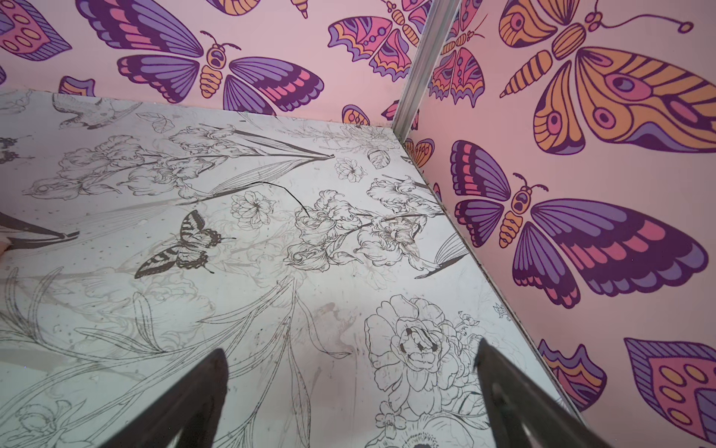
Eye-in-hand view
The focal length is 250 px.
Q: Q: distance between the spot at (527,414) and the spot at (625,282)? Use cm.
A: about 29.1cm
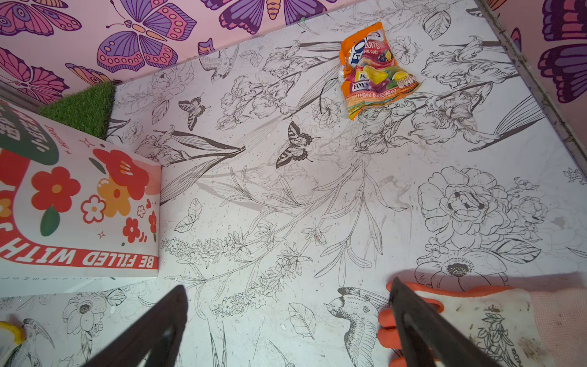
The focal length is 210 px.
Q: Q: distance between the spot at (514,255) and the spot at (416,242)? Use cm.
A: about 10.4cm
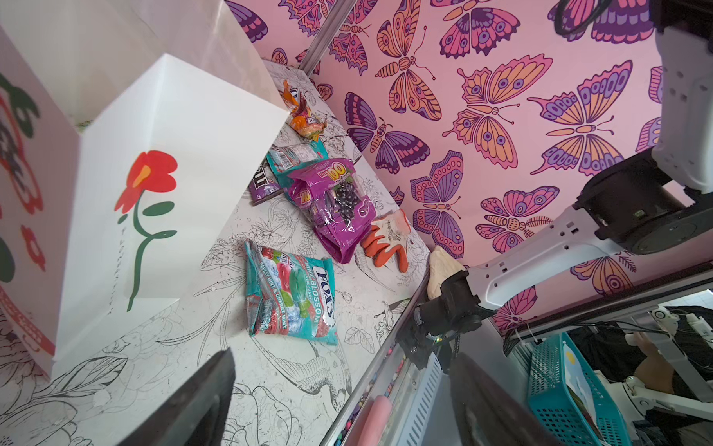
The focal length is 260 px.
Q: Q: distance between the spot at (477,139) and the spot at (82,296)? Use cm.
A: about 78.8cm
